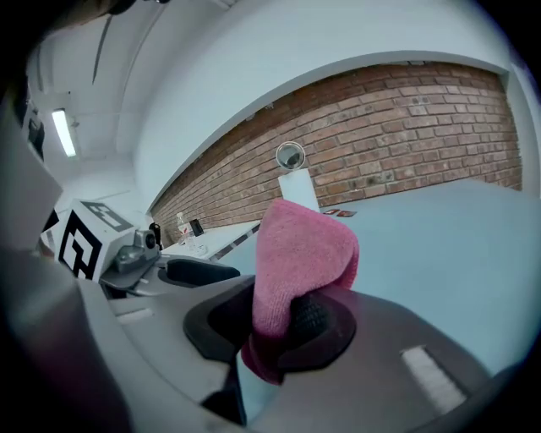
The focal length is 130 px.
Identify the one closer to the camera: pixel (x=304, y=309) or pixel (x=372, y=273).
pixel (x=304, y=309)
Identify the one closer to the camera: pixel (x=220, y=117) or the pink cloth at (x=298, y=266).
pink cloth at (x=298, y=266)
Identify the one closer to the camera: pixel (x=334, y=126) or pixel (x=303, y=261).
pixel (x=303, y=261)
